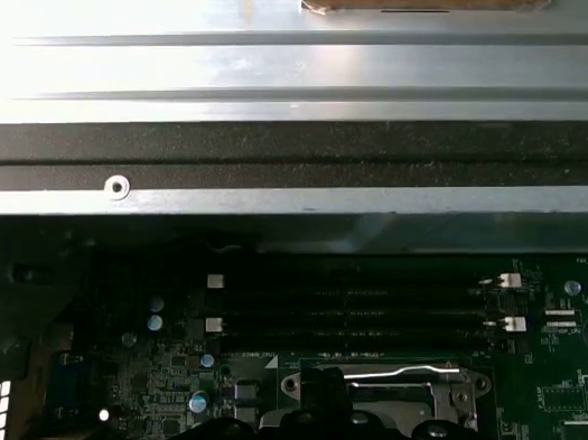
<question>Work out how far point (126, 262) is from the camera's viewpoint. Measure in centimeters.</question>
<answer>Around 23.2 cm</answer>
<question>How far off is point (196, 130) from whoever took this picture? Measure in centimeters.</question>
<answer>Around 8.6 cm</answer>
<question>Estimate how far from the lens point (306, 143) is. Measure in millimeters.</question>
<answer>Around 86 mm</answer>
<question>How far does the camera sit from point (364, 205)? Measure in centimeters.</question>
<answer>Around 8.6 cm</answer>
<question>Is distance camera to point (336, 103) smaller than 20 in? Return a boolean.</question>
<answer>True</answer>
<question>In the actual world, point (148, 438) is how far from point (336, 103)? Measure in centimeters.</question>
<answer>Around 20.9 cm</answer>
